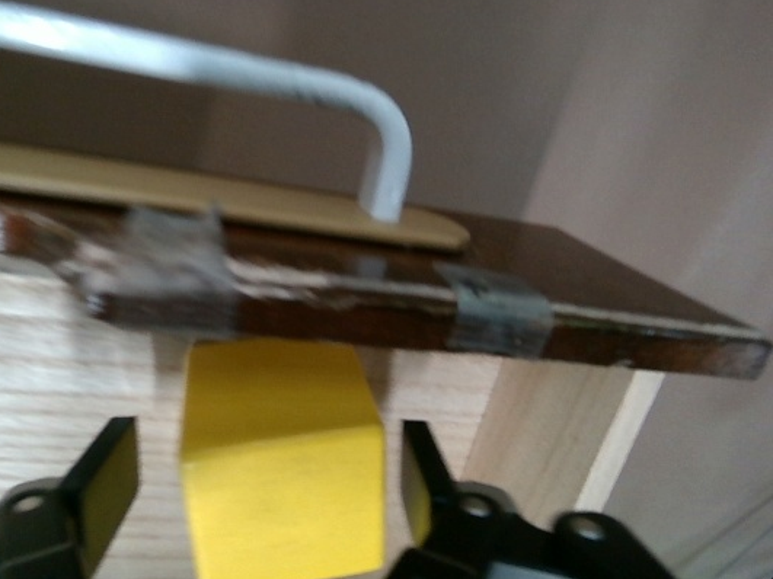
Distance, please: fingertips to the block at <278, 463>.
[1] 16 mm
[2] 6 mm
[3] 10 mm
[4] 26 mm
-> 4
